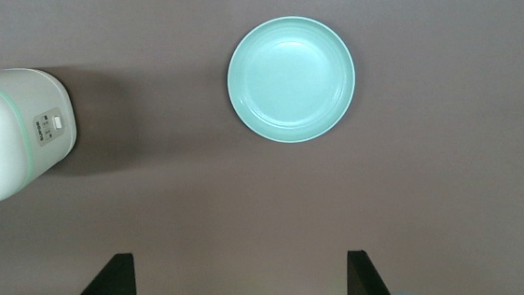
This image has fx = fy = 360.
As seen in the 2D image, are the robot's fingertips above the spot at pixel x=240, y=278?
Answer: yes
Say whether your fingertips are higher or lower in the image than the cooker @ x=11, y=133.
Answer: lower
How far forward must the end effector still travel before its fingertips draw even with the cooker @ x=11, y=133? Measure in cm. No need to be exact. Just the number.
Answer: 29
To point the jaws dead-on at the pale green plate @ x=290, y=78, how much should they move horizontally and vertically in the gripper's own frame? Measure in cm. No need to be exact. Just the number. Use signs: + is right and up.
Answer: [4, 7]
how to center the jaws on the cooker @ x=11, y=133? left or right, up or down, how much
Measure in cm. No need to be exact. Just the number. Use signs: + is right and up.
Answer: [-31, 0]
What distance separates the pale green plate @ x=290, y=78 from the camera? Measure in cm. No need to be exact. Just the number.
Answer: 57
